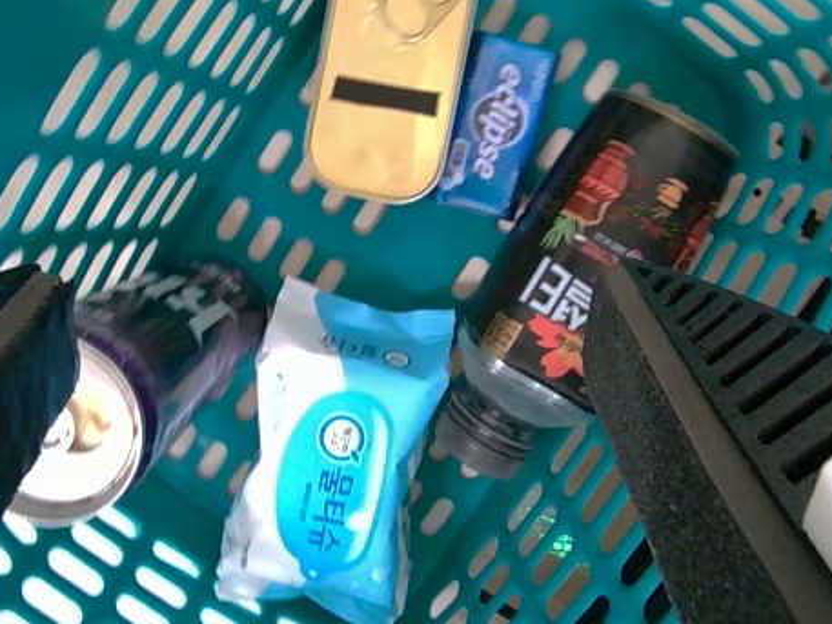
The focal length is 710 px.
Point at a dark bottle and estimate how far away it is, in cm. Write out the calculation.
Location: (598, 250)
Edges: (461, 465), (684, 112)
Size in the image = sqrt((684 - 461)^2 + (465 - 112)^2) = 418 px
True size: about 16.4 cm
Depth = focal length * true size / size in the image = 710 * 16.4 / 418 = 27.9 cm
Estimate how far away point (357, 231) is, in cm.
33.4
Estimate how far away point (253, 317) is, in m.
0.310
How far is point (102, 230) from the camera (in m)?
0.257
